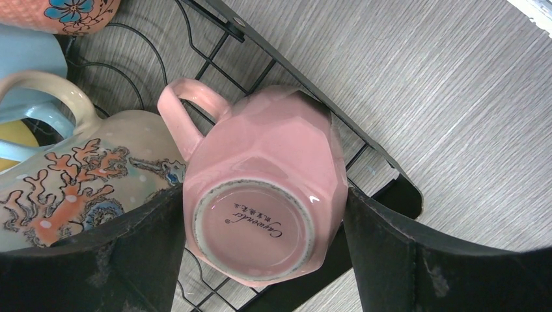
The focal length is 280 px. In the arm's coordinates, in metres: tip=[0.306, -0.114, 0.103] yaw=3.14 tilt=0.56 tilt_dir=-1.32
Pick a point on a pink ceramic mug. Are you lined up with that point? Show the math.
Pink ceramic mug: pixel (73, 17)
Going straight down, the gripper lands at: (266, 193)
Error right in the picture ≈ -0.121 m
Error up in the picture ≈ 0.091 m
Picture right, in the arm's axes = (cos(yaw), sin(yaw)) = (cos(3.14), sin(3.14)) = (-1.000, 0.002)
Picture up, in the arm's axes = (-sin(yaw), cos(yaw)) = (-0.002, -1.000)
Move = error right * picture right + error up * picture up = -0.121 * (-1.000, 0.002) + 0.091 * (-0.002, -1.000) = (0.121, -0.091) m
Goal = tip + move = (0.306, -0.114) + (0.121, -0.091) = (0.427, -0.205) m
Length of the move = sqrt(0.121^2 + (-0.091)^2) = 0.151 m
Lined up (within 0.02 m)? 0.151 >= 0.02, so no
